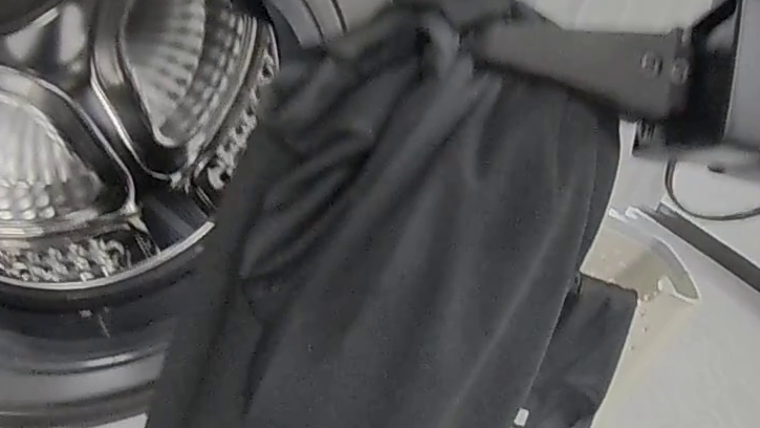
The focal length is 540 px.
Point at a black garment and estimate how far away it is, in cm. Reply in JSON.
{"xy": [413, 204], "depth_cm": 18.0}
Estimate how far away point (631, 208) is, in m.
2.16
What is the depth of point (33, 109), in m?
0.54
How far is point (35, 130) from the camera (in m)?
0.56
